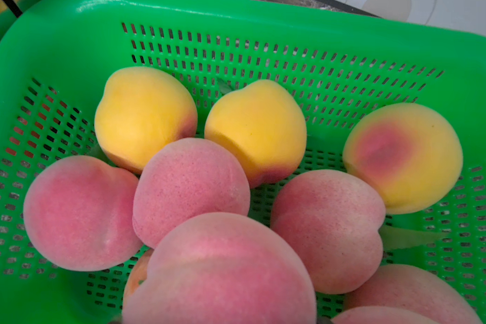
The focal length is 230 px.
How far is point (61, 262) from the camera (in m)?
0.15
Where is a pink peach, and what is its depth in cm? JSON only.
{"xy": [218, 298], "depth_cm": 7.5}
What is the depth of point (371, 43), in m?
0.16
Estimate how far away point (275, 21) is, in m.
0.16
